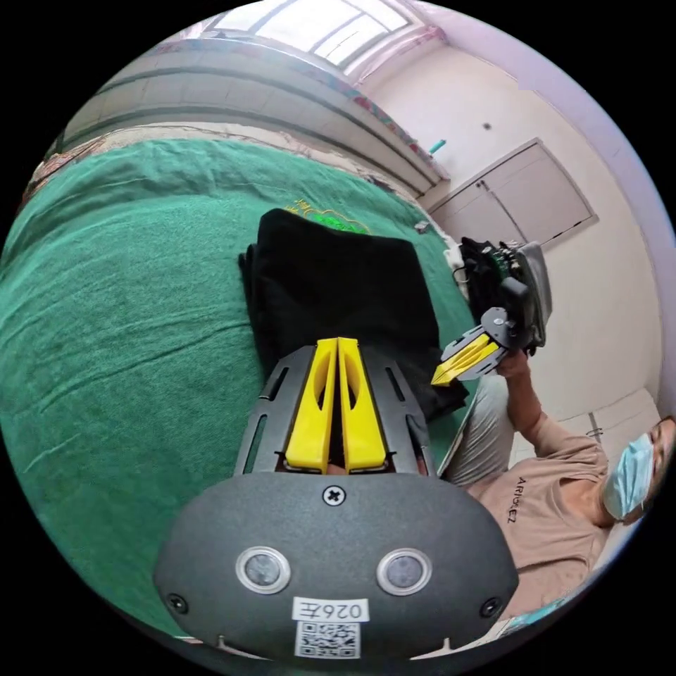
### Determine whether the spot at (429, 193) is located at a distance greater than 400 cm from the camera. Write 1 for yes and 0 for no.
0

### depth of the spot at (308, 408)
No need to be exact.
The depth is 8 cm.

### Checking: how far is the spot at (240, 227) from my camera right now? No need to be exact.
About 21 cm.

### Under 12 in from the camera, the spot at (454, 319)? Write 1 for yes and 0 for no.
0

